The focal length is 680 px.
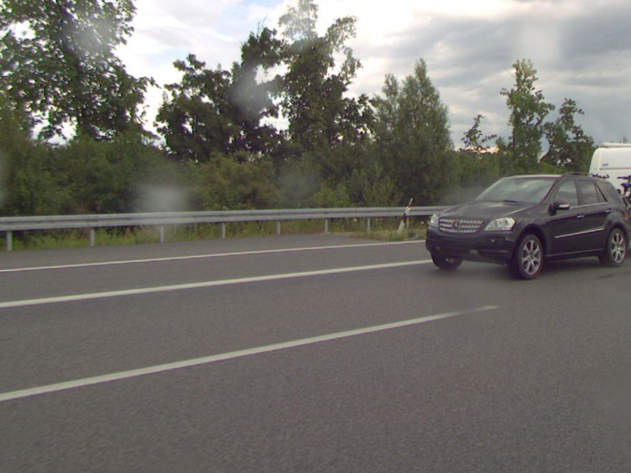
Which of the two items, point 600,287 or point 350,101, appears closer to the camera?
point 600,287

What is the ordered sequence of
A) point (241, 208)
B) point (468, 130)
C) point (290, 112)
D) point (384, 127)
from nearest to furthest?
point (241, 208)
point (384, 127)
point (290, 112)
point (468, 130)

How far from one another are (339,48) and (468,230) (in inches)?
1045

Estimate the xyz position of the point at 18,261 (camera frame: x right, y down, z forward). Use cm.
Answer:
(-585, 45, 1350)

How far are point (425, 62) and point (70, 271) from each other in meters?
20.1

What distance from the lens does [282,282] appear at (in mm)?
10337

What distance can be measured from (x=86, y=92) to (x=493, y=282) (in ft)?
77.3

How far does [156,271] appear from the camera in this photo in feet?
37.8

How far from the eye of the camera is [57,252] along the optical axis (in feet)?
50.2

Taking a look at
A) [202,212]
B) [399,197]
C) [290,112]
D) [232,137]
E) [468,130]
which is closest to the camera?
[202,212]

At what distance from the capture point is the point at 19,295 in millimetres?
9112

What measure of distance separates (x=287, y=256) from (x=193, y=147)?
15.3 metres

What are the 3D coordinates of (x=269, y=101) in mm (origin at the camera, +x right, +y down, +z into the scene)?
(-2114, -6065, 31102)

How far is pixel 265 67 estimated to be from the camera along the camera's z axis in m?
37.7

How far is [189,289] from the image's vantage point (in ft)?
31.9

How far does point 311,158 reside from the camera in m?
28.8

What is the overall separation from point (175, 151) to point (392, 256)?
1784 cm

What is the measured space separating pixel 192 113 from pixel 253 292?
2111 cm

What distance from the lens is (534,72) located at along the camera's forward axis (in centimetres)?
4606

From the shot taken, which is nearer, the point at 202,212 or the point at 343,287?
the point at 343,287

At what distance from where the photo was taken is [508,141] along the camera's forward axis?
47803 millimetres

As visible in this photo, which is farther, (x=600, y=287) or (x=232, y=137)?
(x=232, y=137)

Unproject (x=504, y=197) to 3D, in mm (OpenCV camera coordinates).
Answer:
(3462, -685, 12246)
